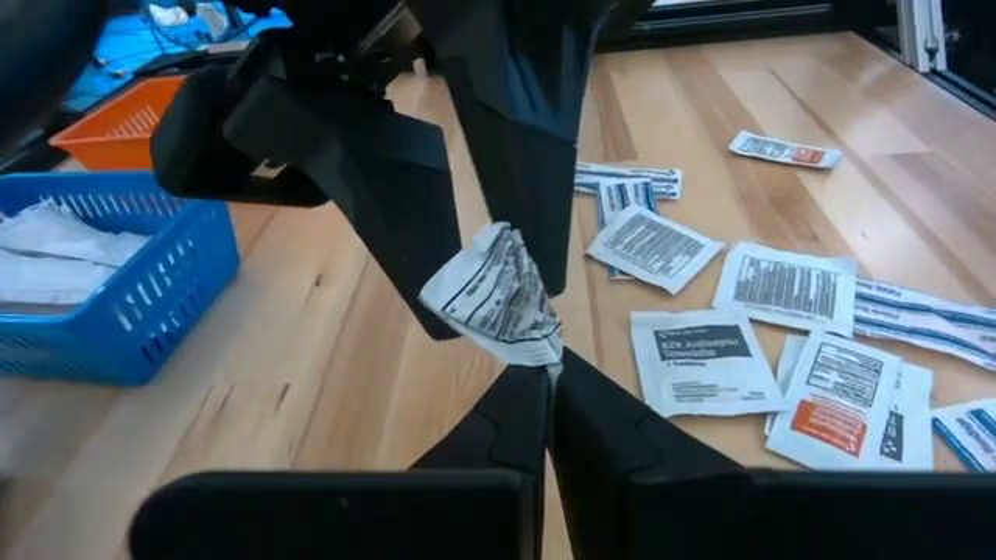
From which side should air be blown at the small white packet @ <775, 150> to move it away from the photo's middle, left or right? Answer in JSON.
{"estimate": "left"}
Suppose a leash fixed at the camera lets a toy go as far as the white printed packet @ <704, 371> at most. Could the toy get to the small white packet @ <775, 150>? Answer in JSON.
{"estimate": "no"}
